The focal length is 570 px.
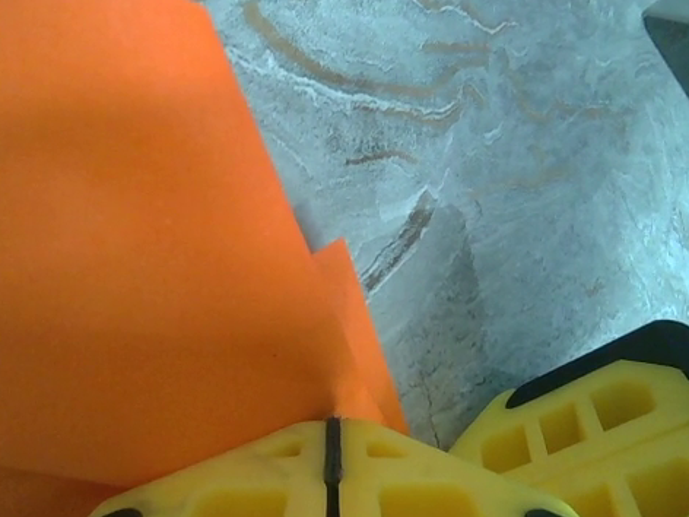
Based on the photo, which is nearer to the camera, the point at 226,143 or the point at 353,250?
the point at 226,143

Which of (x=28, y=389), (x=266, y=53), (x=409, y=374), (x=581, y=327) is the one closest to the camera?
(x=28, y=389)

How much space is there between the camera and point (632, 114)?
17.8cm

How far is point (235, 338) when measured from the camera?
7.6cm

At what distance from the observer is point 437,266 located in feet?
0.39

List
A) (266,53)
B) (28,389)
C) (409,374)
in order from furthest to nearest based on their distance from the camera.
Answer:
(409,374) > (266,53) > (28,389)

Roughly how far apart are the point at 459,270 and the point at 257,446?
0.200ft

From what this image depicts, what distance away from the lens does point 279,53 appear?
0.274 ft

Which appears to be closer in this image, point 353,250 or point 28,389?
point 28,389

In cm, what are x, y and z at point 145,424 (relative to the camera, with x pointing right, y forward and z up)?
(-2.5, 7.0, -2.0)

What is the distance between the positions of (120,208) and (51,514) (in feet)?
0.12

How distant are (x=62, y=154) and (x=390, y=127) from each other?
59 millimetres

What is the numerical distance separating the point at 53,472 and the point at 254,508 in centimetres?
2.4

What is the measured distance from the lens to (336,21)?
0.297ft

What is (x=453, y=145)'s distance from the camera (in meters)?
0.12

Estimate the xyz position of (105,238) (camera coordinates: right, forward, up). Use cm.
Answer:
(-2.7, 6.3, 0.2)

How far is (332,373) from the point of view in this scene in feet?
0.30

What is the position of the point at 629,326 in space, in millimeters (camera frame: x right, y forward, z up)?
(96, 197, -23)

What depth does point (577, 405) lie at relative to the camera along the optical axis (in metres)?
0.11

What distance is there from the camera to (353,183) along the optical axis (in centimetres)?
9.8

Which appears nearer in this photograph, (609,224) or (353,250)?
(353,250)

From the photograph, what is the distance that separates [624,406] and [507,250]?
41mm

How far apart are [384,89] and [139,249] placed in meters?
0.05
